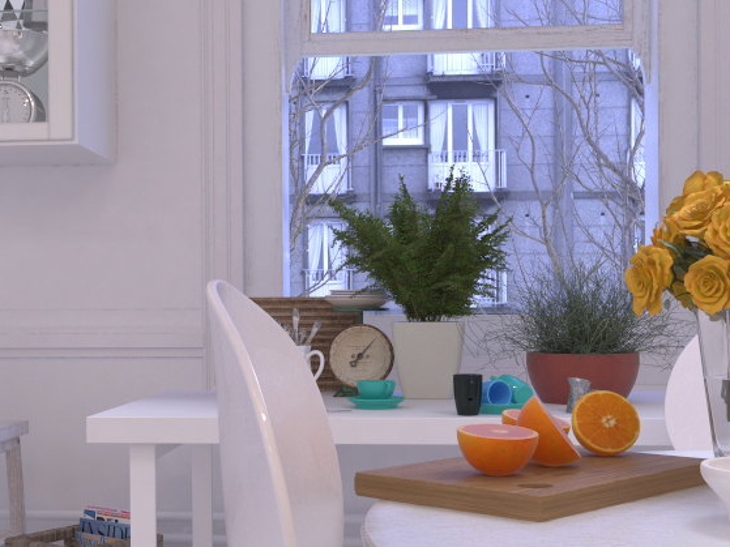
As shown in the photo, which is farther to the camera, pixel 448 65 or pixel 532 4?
pixel 448 65

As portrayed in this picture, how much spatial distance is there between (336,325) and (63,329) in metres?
0.83

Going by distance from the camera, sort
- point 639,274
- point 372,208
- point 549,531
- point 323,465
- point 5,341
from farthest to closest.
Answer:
point 372,208 > point 5,341 > point 639,274 > point 323,465 > point 549,531

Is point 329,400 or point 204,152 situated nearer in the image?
point 329,400

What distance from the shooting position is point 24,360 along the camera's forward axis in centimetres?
321

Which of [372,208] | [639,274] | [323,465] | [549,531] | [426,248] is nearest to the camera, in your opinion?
[549,531]

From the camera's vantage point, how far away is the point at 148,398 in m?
2.63

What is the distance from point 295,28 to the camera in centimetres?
334

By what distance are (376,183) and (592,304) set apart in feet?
13.5

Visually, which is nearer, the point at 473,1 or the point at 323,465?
the point at 323,465

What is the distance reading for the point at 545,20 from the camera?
333 centimetres

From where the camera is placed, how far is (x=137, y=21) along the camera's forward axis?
3225 millimetres

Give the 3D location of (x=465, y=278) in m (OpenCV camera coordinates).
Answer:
(0.22, 0.01, 2.52)

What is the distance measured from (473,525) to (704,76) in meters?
2.42

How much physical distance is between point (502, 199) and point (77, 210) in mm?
3658

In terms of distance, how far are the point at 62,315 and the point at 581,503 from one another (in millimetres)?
2375

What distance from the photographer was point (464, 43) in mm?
3324

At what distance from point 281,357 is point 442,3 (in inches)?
95.6

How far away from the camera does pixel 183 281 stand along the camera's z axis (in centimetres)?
320

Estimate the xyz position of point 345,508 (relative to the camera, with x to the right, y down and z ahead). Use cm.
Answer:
(-5, 65, 316)

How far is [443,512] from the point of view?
1.08 metres

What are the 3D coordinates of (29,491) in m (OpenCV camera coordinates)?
(-0.95, 0.62, 3.19)

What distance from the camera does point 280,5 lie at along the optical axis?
3.25 metres
